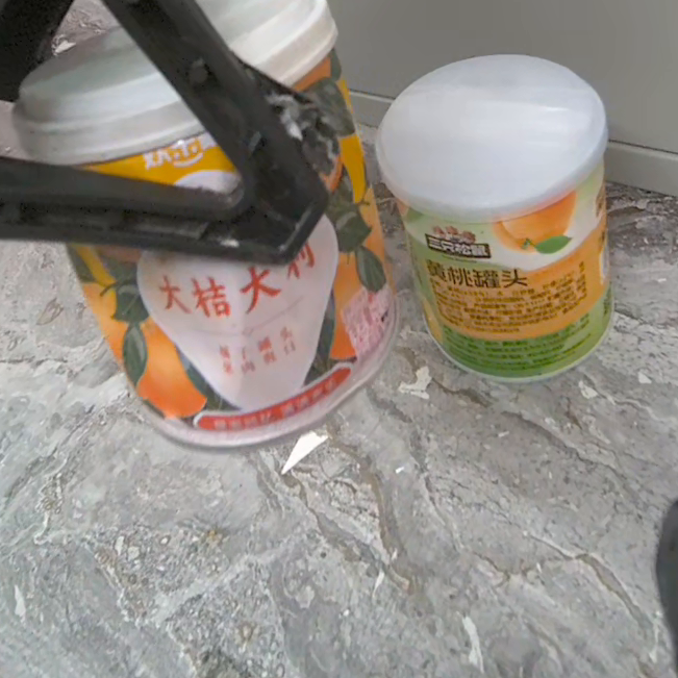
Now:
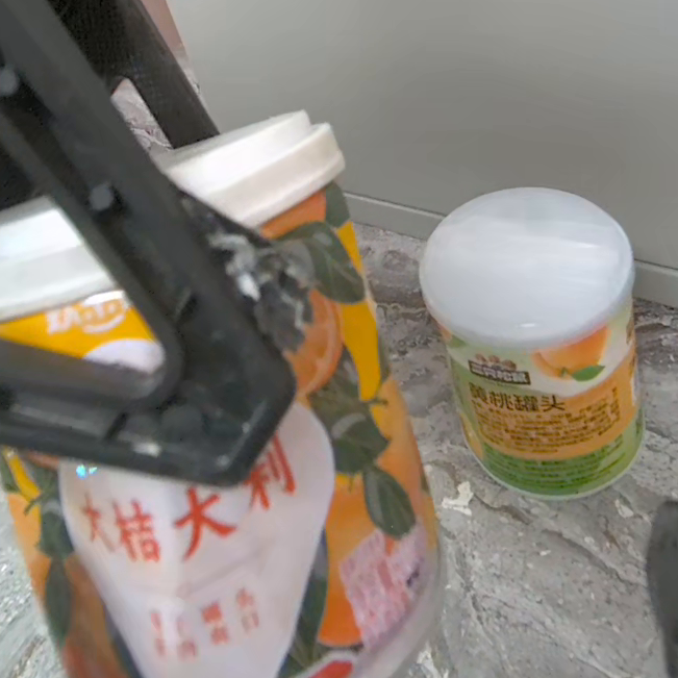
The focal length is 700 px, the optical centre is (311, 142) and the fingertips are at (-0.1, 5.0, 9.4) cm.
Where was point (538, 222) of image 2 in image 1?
[505, 87]
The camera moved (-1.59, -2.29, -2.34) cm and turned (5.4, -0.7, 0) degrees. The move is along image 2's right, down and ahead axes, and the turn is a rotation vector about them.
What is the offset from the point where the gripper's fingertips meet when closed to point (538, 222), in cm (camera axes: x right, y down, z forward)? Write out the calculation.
Match in image 1: (505, 87)
Lens distortion: small, but non-square pixels can throw off triangulation
Depth ~ 26.4 cm
Right of the camera ~ 8.6 cm
Down from the camera ~ 2.8 cm
Offset = (right, down, depth) - fingertips = (8.6, 2.8, 26.4) - (-0.1, 5.0, 9.4) = (8.7, -2.2, 17.0) cm
If I closed now, would that point be between the fingertips? no
